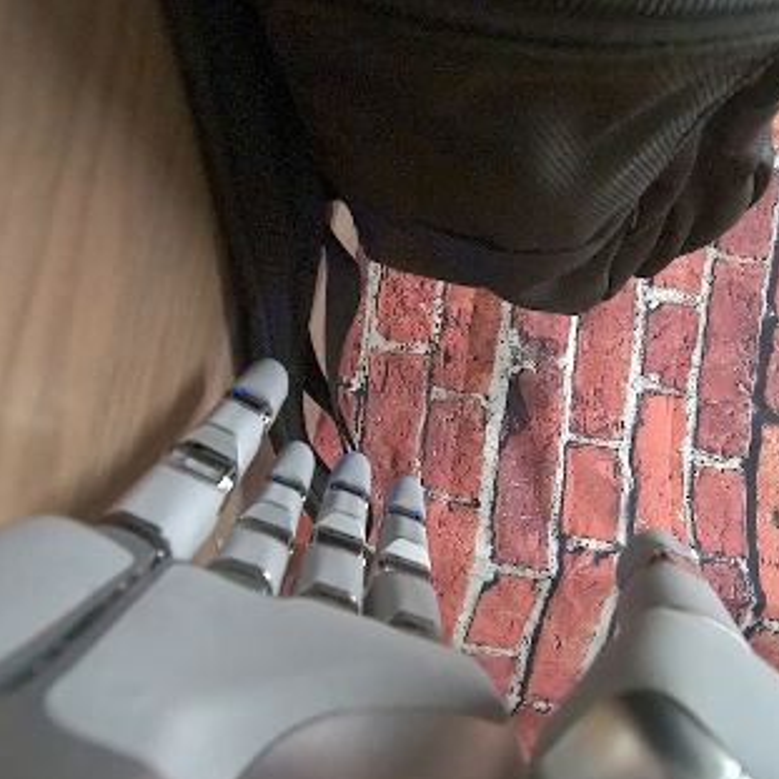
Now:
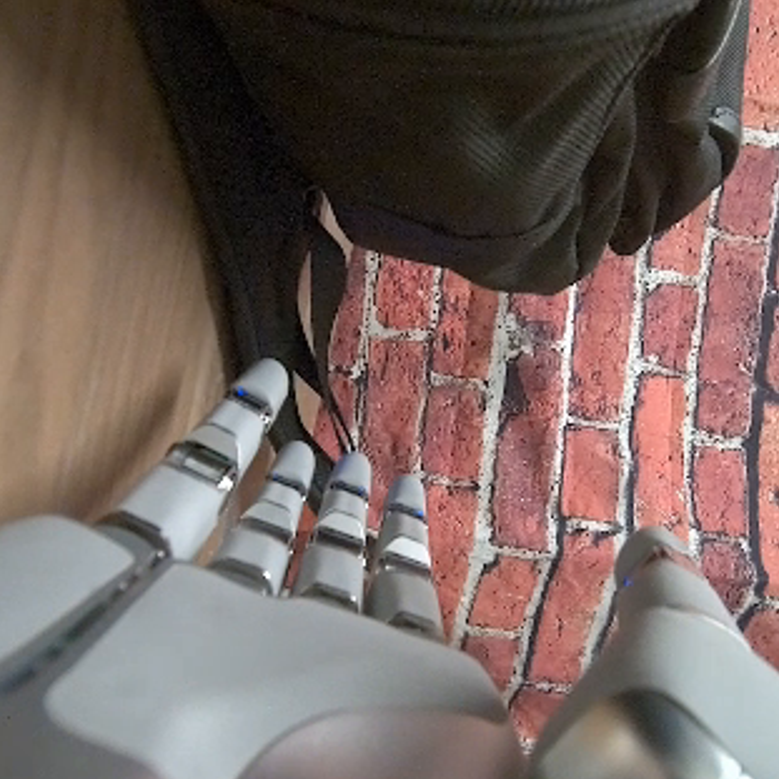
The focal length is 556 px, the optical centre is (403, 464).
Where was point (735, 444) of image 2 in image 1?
[734, 464]
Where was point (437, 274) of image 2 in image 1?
[439, 287]
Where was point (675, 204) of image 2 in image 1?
[705, 230]
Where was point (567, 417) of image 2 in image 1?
[569, 434]
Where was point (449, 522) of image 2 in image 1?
[449, 538]
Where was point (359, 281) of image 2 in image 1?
[363, 293]
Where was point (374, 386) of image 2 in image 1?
[374, 399]
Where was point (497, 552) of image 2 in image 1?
[496, 570]
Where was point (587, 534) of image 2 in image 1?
[587, 553]
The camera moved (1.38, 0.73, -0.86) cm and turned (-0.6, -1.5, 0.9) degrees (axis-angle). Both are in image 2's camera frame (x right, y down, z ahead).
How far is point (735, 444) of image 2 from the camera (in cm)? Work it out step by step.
Same point in image 1: (734, 464)
Lens distortion: small
With the camera's turn undone = (734, 464) rotated by (0.6, 1.5, -0.9) degrees = (754, 453)
Parallax in x = 754 - 735 = 19 px
Pixels from centre = 754 - 403 = 351 px
Depth = (focal length * move right - pixels from centre * move ahead) / parallax = (556 * 1.38 - 351 * (-0.86)) / 19 = (767.28 - (-301.86)) / 19 = 1069.14 / 19 = 56.3 cm
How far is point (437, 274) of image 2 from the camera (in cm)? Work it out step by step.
Same point in image 1: (439, 287)
Lens distortion: small, but non-square pixels can throw off triangulation
Depth by eye ≈ 55.9 cm
